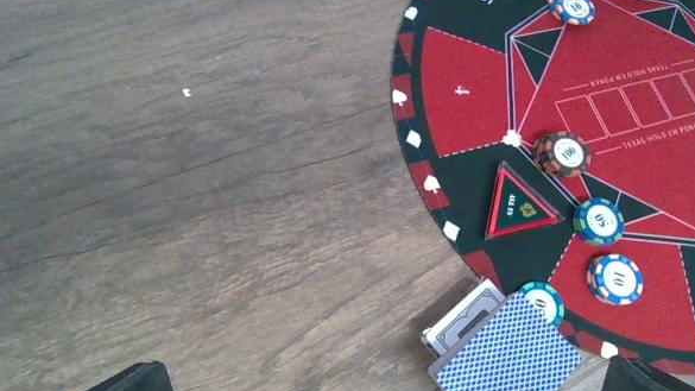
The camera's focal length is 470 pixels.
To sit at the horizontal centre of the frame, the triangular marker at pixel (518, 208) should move left.
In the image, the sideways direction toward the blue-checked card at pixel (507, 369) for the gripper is right.
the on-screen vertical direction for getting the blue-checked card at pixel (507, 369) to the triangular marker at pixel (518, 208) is up
